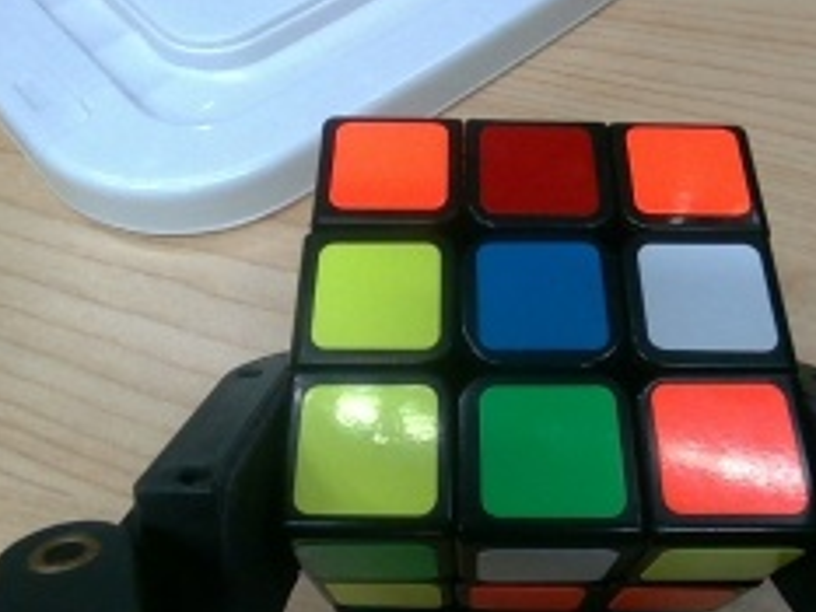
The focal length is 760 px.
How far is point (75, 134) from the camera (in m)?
0.17
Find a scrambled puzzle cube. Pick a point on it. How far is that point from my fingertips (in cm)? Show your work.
Where the fingertips would meet: pixel (510, 418), depth ≈ 11.2 cm
Scrambled puzzle cube: pixel (548, 452), depth ≈ 7.2 cm
Ahead = object depth − fingertip depth = 7.2 − 11.2 = -4.0 cm
Right of the fingertips ≈ 0.0 cm
Down from the fingertips ≈ 0.1 cm
Distance = √(ahead² + right² + down²) = √((-4.0)² + 0.0² + 0.1²) = 4.0 cm
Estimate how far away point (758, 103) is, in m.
0.18
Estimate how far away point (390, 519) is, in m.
0.07
